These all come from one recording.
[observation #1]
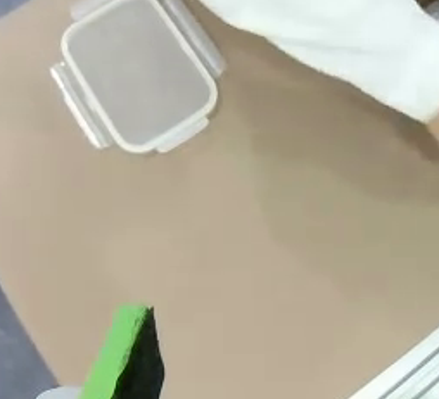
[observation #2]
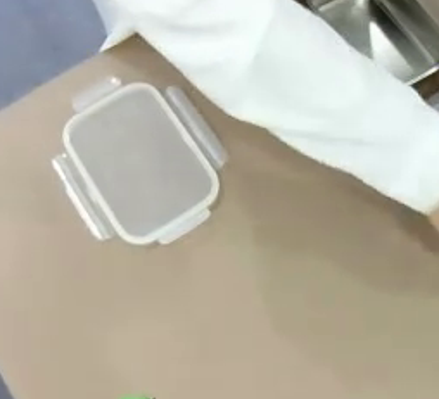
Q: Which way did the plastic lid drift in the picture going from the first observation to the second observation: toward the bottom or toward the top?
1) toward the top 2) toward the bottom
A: 2) toward the bottom
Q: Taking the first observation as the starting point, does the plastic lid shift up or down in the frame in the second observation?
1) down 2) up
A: 1) down
